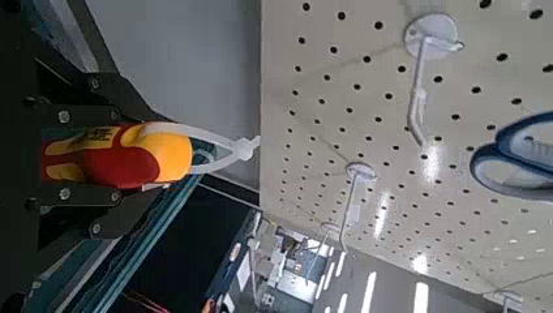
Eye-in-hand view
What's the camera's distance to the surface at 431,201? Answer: ~33.4 centimeters
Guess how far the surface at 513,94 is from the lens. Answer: ~20.9 centimeters
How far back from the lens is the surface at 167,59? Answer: ~37.4 centimeters
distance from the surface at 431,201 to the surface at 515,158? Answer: ~20.2 centimeters
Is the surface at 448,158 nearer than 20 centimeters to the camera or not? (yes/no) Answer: no
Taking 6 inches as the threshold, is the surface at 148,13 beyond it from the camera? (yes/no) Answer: yes
